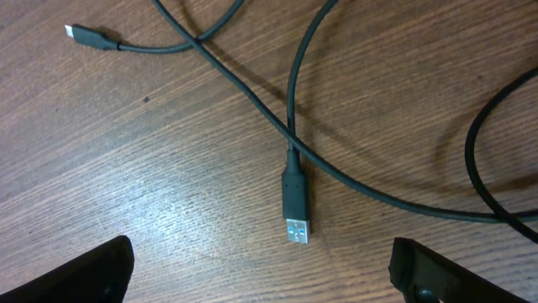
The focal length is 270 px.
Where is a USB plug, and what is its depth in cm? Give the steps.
Position in the image: (296, 211)
Edges: (294, 149), (296, 241)
Size in pixels = √((296 - 294)² + (241 - 149)²) = 92 px
True size ≈ 4.9 cm
Depth = focal length · true size / size in pixels = 270 · 4.9 / 92 = 14.4 cm
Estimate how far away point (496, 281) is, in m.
0.126
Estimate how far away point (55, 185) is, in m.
0.201
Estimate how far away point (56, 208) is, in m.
0.200
